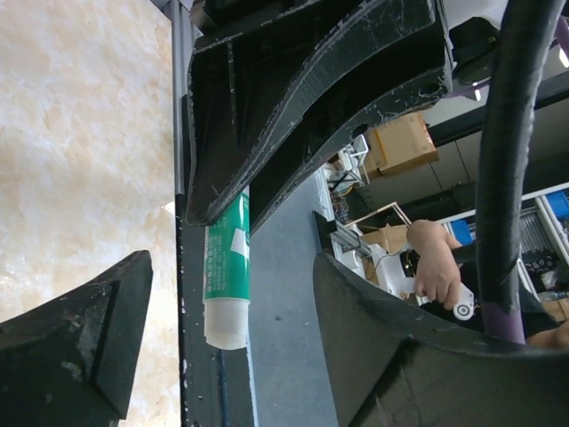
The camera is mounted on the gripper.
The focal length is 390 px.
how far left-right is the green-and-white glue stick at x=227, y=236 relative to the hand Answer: 1 mm to the left
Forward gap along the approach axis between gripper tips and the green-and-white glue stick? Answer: approx. 17 mm
